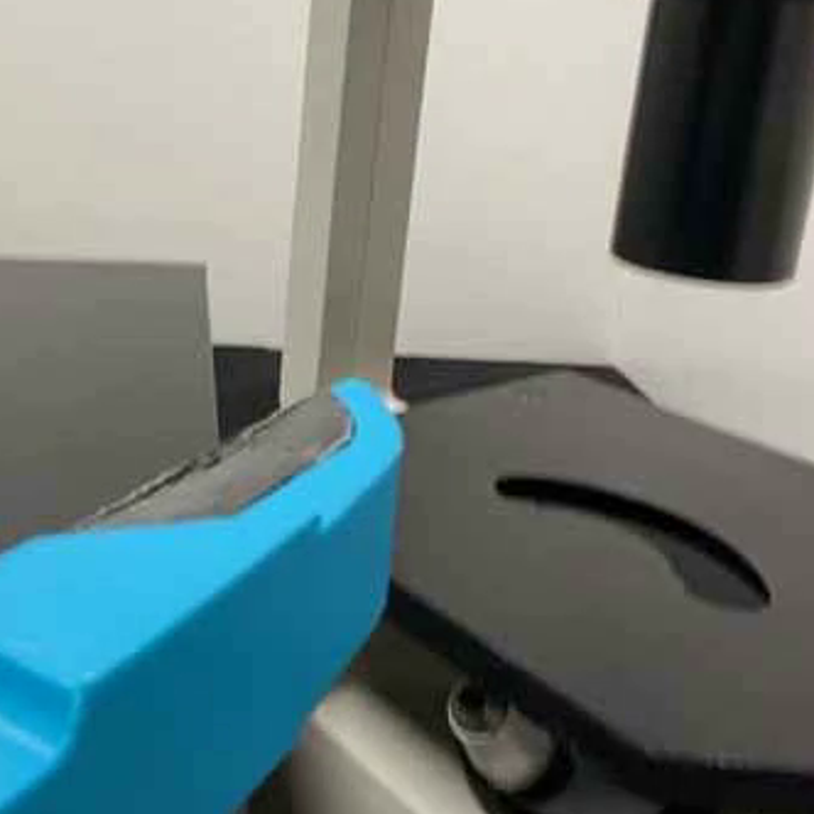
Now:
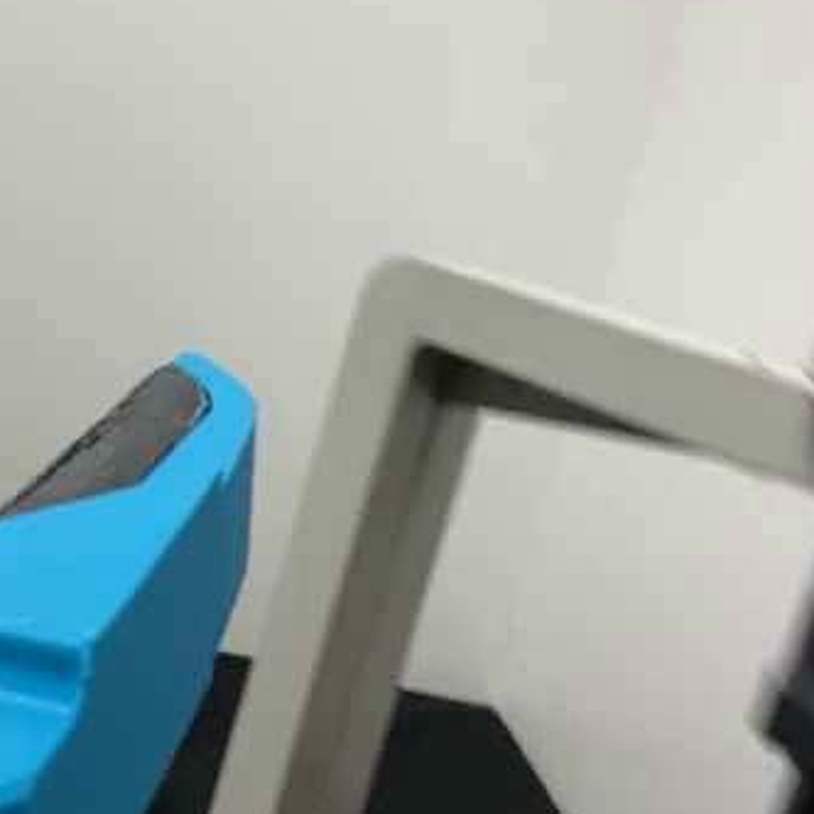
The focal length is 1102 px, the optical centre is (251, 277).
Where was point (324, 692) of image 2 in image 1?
[349, 166]
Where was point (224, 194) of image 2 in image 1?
out of view
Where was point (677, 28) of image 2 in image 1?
out of view
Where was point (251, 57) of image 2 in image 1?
out of view
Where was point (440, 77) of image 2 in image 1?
out of view
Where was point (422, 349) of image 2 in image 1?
out of view
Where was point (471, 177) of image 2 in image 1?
out of view
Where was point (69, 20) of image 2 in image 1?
out of view
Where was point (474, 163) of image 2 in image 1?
out of view
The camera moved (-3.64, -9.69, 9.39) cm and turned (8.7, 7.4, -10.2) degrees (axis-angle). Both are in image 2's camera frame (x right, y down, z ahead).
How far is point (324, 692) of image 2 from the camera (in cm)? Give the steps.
Same point in image 1: (349, 166)
Lens distortion: small
With the camera's turn undone = (349, 166) rotated by (-8.7, -7.4, 10.2) degrees = (210, 340)
Disparity in y = 340 − 692 = -352 px
Pixels from centre = 340 − 277 = 63 px
Depth = (focal length × move down − pixels from centre × move ahead) ÷ disparity = (1102 × (-9.69) − 63 × 9.39) ÷ (-352) = (-10678.38 − 591.57) ÷ (-352) = -11269.95 ÷ (-352) = 32.0 cm
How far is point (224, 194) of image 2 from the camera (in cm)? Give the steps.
Same point in image 1: out of view, so can't triangulate
Depth by eye ≈ 89.1 cm
